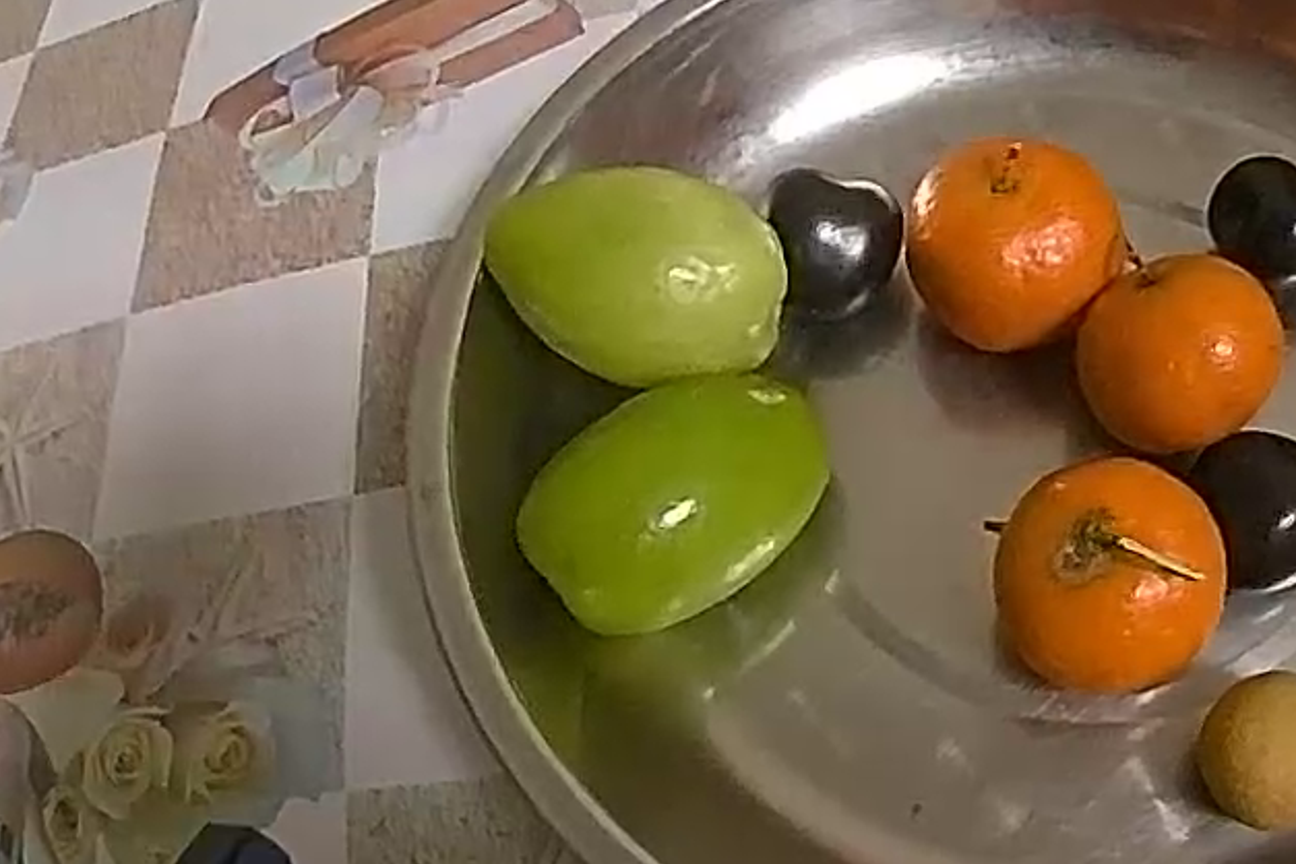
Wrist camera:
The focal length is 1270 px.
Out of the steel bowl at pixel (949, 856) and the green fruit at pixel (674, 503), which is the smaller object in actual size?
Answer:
The green fruit
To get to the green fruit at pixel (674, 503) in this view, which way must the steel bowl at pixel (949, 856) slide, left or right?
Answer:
Left
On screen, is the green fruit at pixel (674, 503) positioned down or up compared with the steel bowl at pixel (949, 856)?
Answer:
Up
